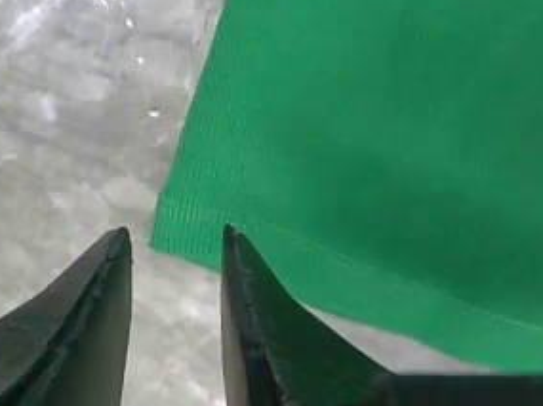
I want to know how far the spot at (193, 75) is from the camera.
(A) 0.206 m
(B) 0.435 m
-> A
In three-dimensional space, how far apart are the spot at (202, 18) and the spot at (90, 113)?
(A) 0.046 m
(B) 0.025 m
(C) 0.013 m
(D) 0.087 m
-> A
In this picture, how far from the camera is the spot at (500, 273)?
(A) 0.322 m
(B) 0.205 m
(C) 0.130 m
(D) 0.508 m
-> B
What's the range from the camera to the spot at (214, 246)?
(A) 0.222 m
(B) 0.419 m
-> A
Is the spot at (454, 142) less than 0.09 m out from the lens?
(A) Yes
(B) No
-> B
